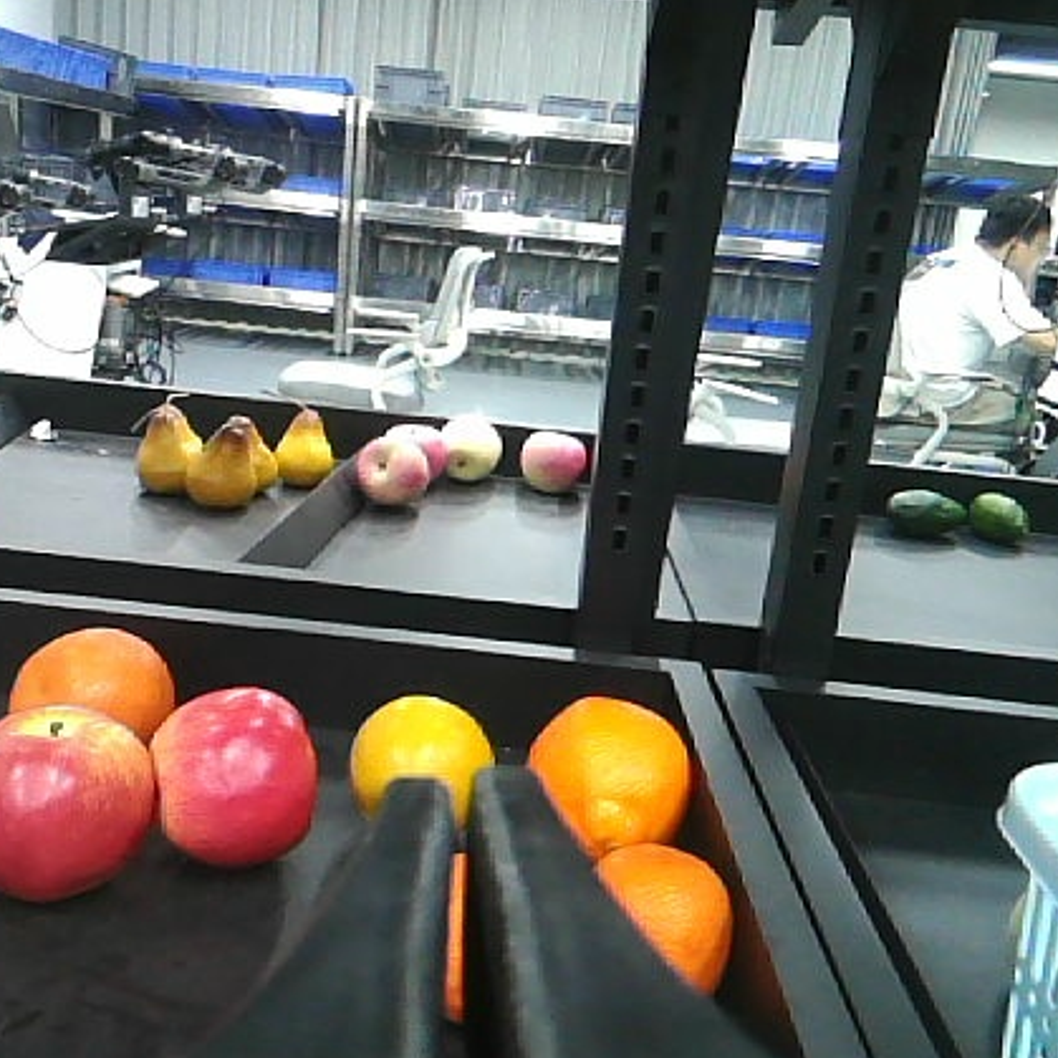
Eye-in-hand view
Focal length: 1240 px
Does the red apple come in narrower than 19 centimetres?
Yep
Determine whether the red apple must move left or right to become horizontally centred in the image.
Right
